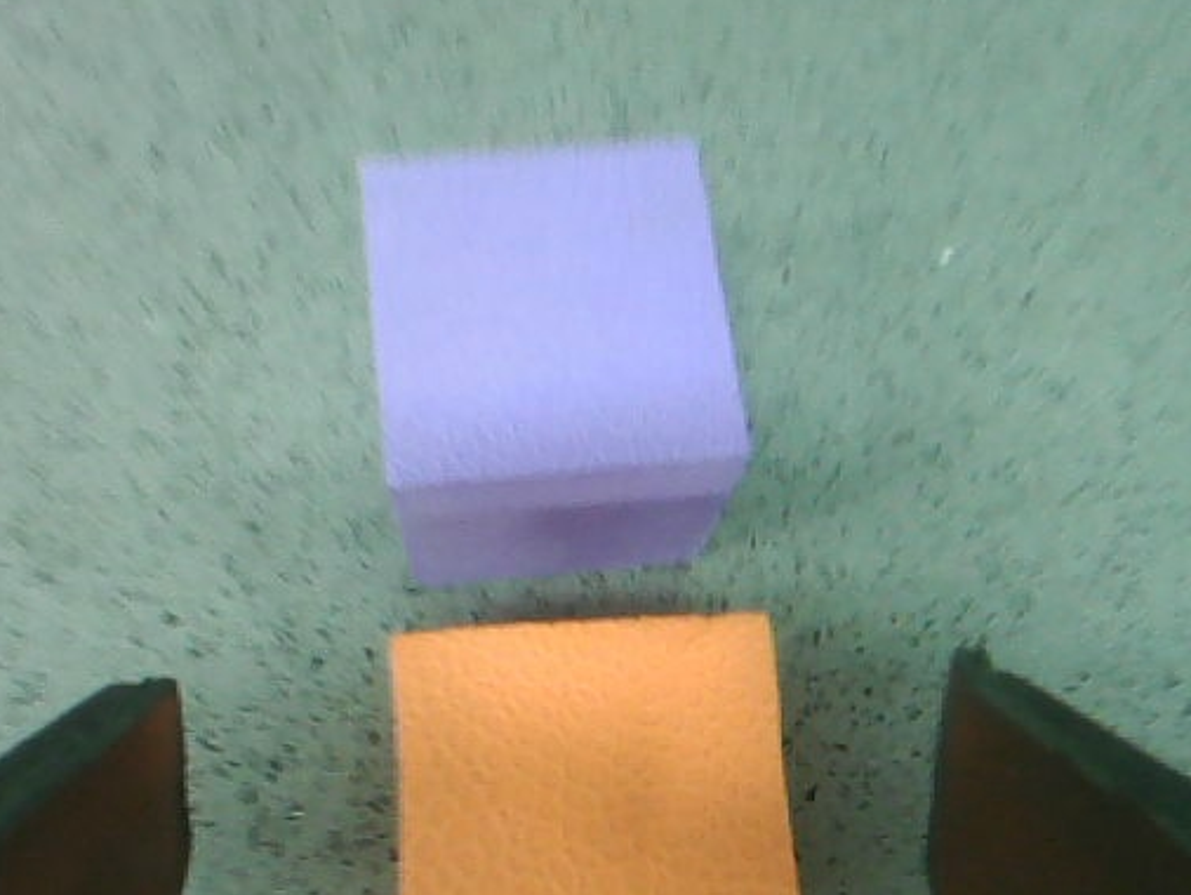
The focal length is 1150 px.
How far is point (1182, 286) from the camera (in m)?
0.271
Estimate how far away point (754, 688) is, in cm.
17.3
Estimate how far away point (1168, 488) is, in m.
0.253
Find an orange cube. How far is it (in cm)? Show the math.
Location: (603, 879)
Endpoints: (403, 848), (786, 823)
Span in the image = √((786 − 403)² + (848 − 823)²) = 384 px
Actual span ≈ 5.5 cm
Distance from the camera = focal length × actual span / span in the image = 1150 × 5.5 / 384 = 16.5 cm
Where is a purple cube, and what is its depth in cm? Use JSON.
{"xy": [566, 418], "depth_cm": 18.9}
